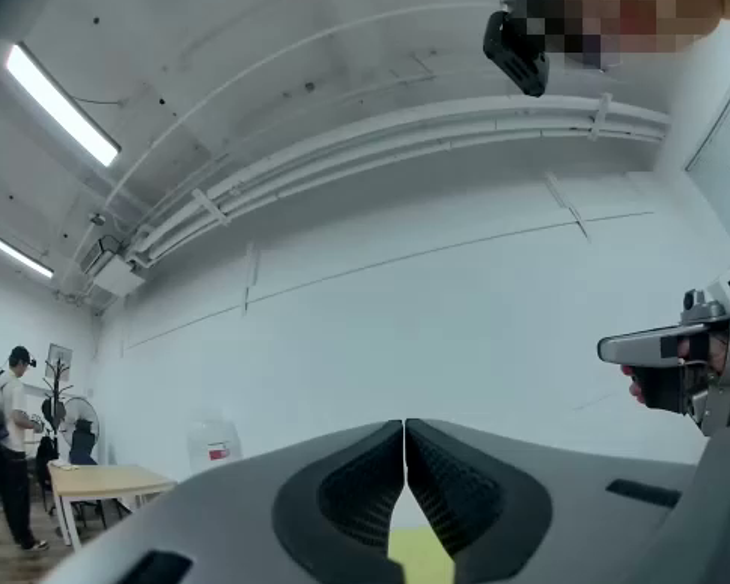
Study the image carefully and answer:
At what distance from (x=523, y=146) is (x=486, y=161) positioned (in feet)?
1.503

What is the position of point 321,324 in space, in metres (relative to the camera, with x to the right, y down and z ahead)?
(-0.274, 0.199, 1.406)

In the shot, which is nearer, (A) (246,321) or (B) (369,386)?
(B) (369,386)

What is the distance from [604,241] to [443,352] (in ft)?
4.460

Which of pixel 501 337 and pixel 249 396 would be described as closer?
pixel 501 337

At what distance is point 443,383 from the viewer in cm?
103.5

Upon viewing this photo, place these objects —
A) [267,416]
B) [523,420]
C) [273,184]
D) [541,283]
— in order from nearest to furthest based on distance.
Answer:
1. [523,420]
2. [541,283]
3. [267,416]
4. [273,184]

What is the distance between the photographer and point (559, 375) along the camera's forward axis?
850mm

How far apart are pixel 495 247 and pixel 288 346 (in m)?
1.452

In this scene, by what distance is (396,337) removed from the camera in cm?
121.7

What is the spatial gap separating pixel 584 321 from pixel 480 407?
768 millimetres

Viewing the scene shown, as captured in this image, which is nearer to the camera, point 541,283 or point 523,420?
point 523,420

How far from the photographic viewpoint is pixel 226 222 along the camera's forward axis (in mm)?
1679

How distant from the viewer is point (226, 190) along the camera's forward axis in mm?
1466

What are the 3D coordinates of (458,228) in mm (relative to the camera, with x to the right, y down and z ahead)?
(605, -433, 1400)

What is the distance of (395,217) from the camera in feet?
5.239

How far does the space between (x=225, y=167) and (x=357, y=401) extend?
2194 millimetres

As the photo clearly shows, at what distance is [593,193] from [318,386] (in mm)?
2416

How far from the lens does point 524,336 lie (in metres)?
0.993

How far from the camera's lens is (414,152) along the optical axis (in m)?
1.332

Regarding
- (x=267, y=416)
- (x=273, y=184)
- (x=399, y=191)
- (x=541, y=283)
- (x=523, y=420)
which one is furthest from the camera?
(x=399, y=191)

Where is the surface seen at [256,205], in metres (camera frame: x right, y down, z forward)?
(-0.812, -0.647, 1.609)

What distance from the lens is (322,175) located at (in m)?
1.471
